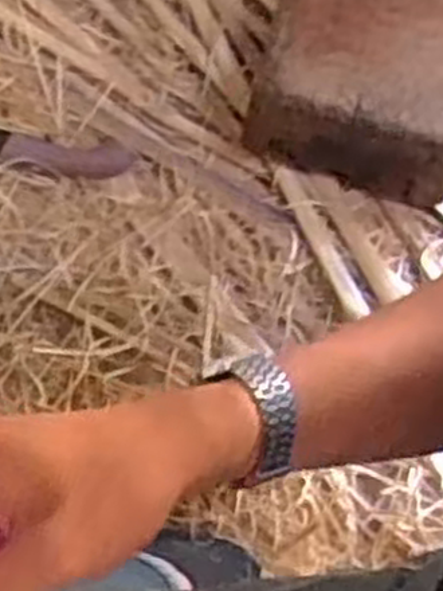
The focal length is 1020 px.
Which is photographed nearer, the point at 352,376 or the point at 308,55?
the point at 352,376

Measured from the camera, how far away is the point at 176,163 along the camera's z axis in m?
1.042

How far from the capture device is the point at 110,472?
385 millimetres

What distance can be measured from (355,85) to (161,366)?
0.316 metres

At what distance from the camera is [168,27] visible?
111.2 centimetres

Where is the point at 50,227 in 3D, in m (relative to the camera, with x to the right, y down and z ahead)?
(-0.169, -0.067, 1.003)

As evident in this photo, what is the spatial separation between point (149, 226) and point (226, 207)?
0.257 feet

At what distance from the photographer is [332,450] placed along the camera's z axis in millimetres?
457

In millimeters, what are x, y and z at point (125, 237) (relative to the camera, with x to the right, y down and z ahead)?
(-93, -57, 988)

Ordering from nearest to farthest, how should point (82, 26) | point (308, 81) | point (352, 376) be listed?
point (352, 376), point (308, 81), point (82, 26)

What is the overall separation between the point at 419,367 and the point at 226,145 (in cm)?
62.1

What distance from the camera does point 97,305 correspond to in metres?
0.952

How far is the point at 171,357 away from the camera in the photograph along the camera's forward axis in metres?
0.944

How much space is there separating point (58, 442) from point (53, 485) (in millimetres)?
18

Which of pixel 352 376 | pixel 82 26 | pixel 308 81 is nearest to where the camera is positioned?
pixel 352 376

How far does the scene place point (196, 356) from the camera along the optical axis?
95.5cm

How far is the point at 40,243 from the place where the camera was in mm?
993

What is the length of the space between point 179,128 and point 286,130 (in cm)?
14.2

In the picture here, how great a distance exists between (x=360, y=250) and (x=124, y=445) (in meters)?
0.642

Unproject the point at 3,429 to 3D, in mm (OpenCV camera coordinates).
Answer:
(-85, 52, 396)

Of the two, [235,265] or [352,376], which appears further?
[235,265]

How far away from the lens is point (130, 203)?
3.350ft

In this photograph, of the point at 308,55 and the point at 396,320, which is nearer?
the point at 396,320
